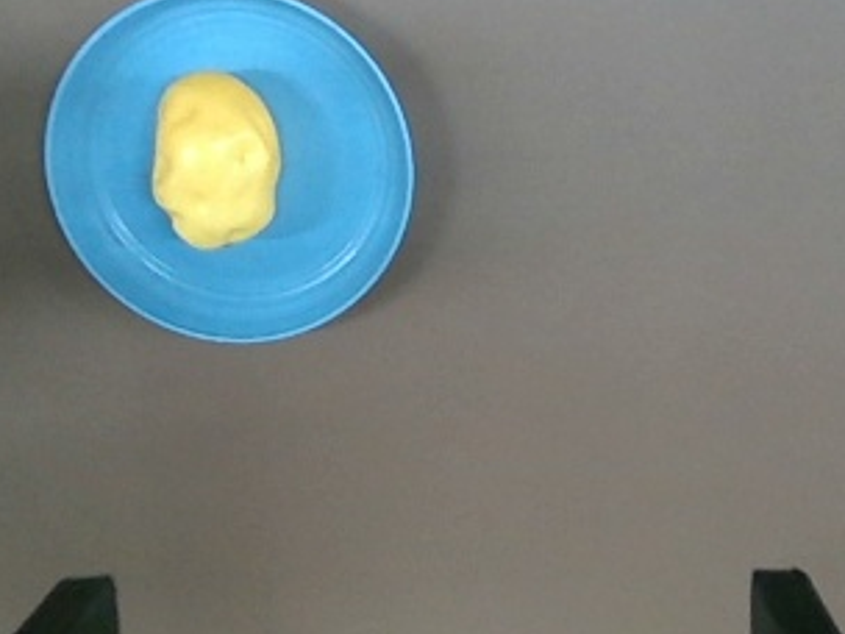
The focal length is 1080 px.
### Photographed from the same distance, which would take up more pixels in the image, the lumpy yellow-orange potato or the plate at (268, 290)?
The plate

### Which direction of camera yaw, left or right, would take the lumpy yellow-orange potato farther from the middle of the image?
Right

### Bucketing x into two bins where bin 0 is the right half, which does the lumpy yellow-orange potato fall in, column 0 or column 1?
Column 1

